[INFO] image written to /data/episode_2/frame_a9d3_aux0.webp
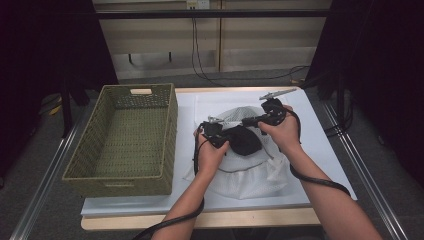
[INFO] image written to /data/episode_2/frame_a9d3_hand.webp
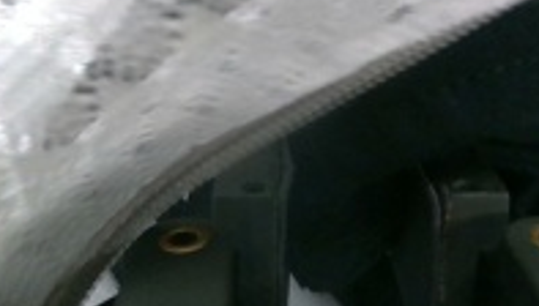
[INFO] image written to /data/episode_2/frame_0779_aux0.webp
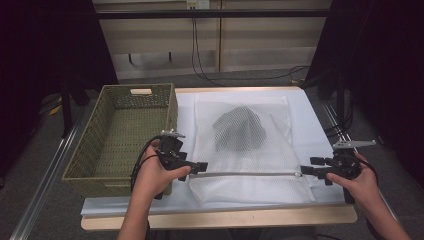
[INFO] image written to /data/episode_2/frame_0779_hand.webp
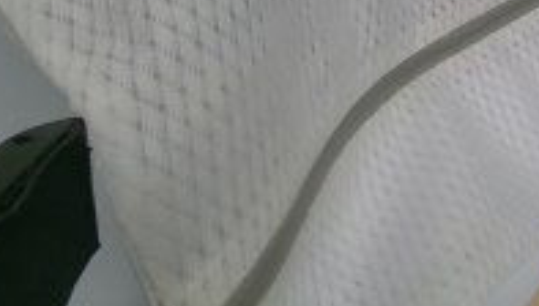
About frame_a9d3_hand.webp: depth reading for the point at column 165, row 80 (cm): 7
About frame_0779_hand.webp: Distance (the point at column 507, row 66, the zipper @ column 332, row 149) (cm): 11
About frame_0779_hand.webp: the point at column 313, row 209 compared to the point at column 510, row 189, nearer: point at column 313, row 209
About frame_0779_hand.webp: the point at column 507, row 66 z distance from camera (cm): 28
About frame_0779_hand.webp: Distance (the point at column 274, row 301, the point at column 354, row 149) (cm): 7
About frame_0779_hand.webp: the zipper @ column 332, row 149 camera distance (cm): 23
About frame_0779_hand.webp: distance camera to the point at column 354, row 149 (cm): 24
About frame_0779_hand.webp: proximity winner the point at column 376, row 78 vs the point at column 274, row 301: point at column 274, row 301
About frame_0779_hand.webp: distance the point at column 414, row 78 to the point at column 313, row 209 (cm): 8
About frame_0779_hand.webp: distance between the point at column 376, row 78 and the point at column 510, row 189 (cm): 8
